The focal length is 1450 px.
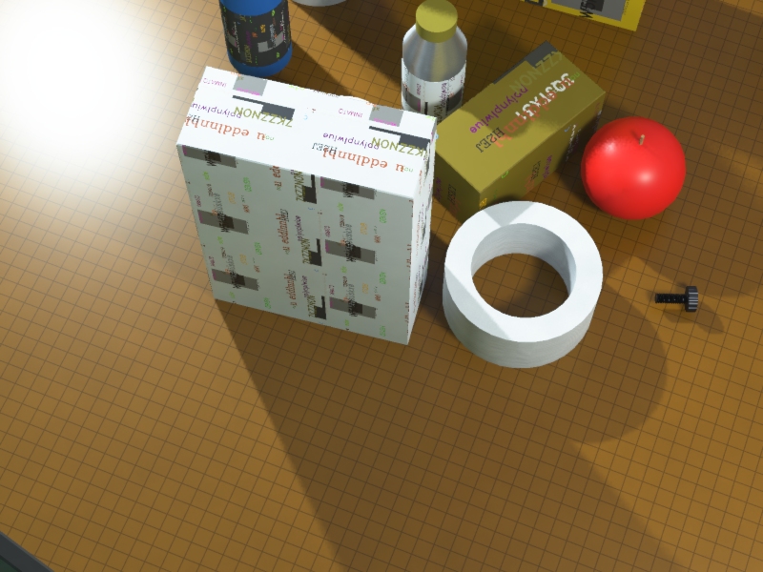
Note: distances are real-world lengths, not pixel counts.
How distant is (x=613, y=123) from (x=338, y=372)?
0.904 ft

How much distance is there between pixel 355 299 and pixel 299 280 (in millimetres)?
42

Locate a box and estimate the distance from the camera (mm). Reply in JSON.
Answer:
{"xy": [514, 132], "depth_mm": 1066}

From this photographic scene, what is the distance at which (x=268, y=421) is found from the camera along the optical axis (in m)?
1.039

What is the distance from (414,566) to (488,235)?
0.243 m

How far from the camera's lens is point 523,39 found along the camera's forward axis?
3.882 feet

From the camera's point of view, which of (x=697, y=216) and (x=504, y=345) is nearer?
(x=504, y=345)

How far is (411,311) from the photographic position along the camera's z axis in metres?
1.031

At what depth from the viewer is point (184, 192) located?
3.679 feet

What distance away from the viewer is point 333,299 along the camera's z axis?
102.7cm

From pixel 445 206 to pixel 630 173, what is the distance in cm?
14.6

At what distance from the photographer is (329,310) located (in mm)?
1045

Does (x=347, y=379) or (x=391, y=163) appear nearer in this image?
(x=391, y=163)

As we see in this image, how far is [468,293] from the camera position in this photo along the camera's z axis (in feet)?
3.381

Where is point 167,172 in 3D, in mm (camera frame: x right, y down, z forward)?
(-167, -89, 1129)

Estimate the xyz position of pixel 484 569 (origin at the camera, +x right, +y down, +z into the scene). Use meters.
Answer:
(0.071, 0.194, 0.993)

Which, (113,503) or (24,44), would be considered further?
(24,44)

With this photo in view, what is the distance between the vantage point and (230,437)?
103.4cm
